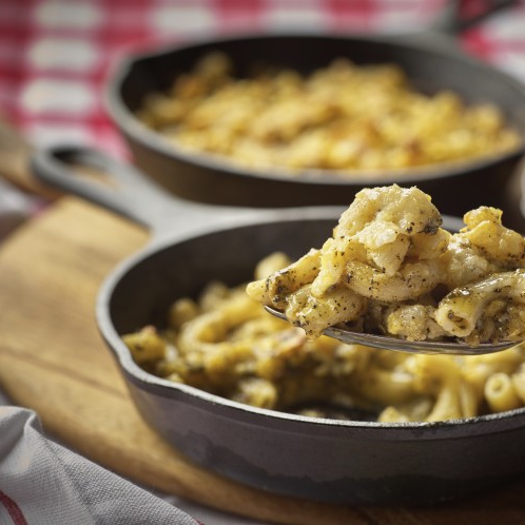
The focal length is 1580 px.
Query: Tell me how far it is between the small cast iron skillet near 290,434 and the skillet handle near 113,194. (Unit: millimetres)
Result: 142 mm
Query: In this picture, how far from the camera is the skillet handle near 113,194? (Unit: millimetres)
Result: 503 mm
